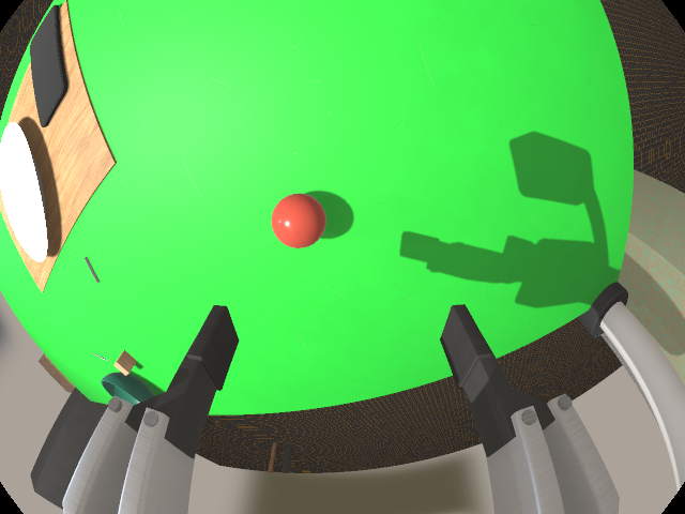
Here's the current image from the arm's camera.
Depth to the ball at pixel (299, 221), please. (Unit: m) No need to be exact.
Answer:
0.15m
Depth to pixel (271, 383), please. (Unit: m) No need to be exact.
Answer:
0.30m
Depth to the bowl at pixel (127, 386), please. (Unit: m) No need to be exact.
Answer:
0.30m
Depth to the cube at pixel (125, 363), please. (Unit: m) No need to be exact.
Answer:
0.29m
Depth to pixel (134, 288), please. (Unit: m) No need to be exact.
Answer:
0.23m
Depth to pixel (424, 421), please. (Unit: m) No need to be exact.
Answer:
2.06m
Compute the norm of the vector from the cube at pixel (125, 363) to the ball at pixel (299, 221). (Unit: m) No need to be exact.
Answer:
0.42m
